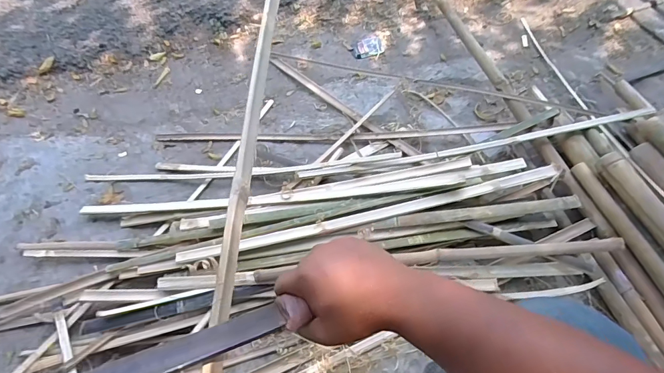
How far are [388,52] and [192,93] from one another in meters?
0.699

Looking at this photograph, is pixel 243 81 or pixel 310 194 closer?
pixel 310 194

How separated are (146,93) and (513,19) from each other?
1372 millimetres

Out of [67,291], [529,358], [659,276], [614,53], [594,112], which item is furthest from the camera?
[614,53]

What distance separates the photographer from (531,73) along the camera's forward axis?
1.254 metres

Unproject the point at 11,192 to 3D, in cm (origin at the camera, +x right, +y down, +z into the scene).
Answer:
(-91.6, 1.7, 114.2)

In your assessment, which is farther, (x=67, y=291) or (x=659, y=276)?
(x=67, y=291)

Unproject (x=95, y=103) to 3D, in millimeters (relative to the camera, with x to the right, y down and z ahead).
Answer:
(-813, -284, 1369)

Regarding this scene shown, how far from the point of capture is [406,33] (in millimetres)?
1422

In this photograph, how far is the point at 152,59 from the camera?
1.456 metres

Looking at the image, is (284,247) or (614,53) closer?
(284,247)

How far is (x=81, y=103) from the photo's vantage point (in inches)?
54.13

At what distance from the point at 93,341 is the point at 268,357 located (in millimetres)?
362

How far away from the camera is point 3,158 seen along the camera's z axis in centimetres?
124.4

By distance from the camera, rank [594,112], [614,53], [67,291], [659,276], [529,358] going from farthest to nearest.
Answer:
[614,53]
[594,112]
[67,291]
[659,276]
[529,358]

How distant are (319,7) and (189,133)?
72.3 cm

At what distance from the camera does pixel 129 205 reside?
104.8 cm

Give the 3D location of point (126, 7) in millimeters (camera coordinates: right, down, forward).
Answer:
(-815, -713, 1581)

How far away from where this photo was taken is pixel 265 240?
0.868 meters

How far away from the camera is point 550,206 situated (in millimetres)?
849

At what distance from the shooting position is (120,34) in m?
1.510

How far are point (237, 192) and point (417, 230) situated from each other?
0.533 m

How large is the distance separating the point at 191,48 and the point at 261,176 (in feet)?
2.372
